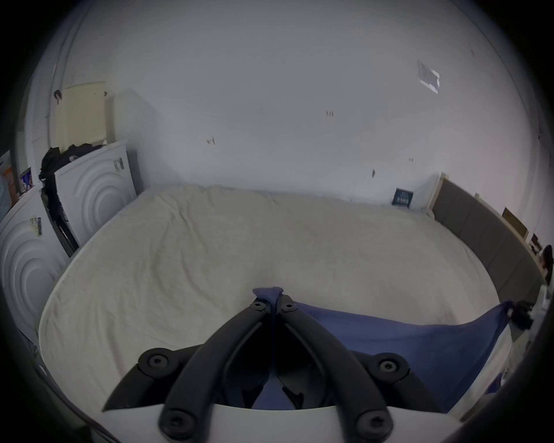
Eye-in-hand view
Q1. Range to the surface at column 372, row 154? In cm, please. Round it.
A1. 83 cm

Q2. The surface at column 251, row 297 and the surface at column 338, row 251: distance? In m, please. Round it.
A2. 0.33 m

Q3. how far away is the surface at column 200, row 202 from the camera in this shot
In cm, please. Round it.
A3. 73 cm

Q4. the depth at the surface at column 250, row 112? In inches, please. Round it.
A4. 29 in

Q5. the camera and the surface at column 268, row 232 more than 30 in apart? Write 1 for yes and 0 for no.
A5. 0

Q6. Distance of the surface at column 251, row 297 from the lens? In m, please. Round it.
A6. 0.36 m

